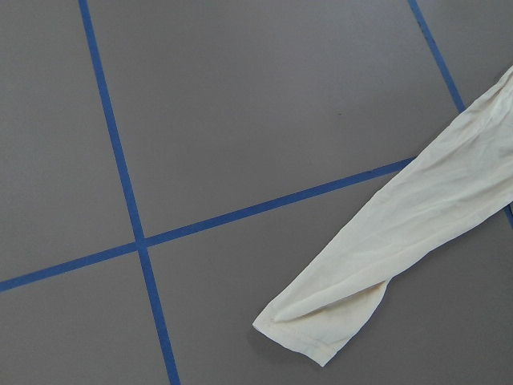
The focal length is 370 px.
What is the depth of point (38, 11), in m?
0.456
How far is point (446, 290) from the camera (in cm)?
39.6
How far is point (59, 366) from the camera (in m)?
0.368
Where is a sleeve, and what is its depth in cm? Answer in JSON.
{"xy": [457, 184], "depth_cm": 41.9}
